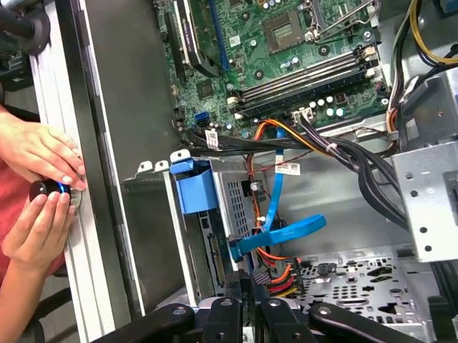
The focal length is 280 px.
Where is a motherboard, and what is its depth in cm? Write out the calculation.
Pixel: (250, 61)
Endpoints: (168, 69), (380, 69)
Size in pixels = 380 - 168 = 212 px
Physical size ≈ 25.9 cm
Distance = focal length · physical size / size in pixels = 280 · 25.9 / 212 = 34.2 cm
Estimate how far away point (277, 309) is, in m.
0.111
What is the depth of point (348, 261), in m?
0.309
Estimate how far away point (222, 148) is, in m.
0.289
